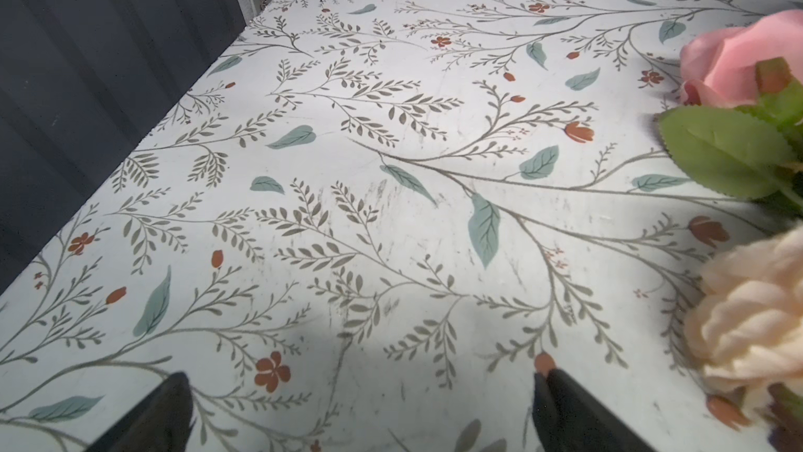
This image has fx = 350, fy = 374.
I need to center on the rose at [719, 58]. Shift left or right?
Right.
Going 0.08 meters along the direction the fingers point: short of the rose at [719, 58] still?
Yes.
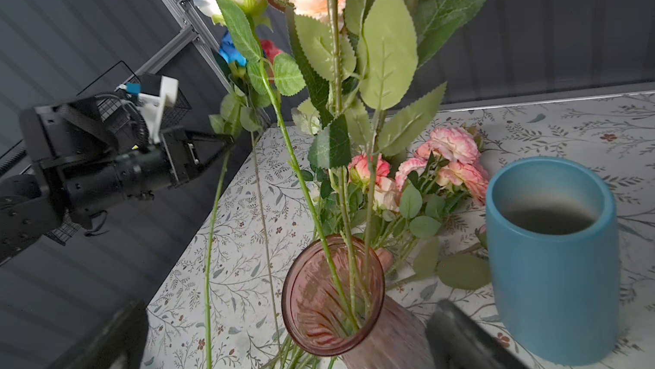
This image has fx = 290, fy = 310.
I need to center on the blue cylindrical pot at [555, 274]. Shift left or right?
Right.
Going 0.15 meters along the direction the fingers point: short of the vase at [385, 351] still?
No.
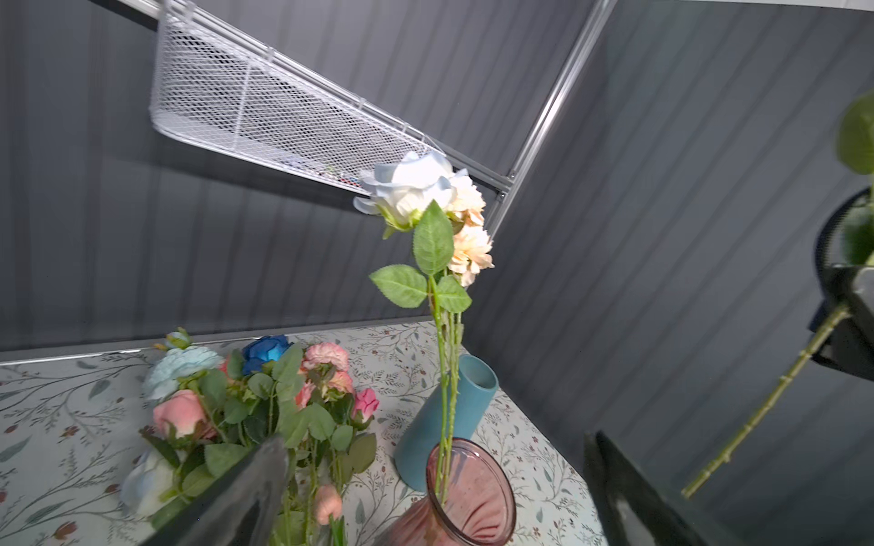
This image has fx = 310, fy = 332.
I need to center on the dark blue rose at [265, 349]. Shift left or right?
Left.
Going 0.4 meters along the direction the fingers point: short of the dark blue rose at [265, 349] still?
No.
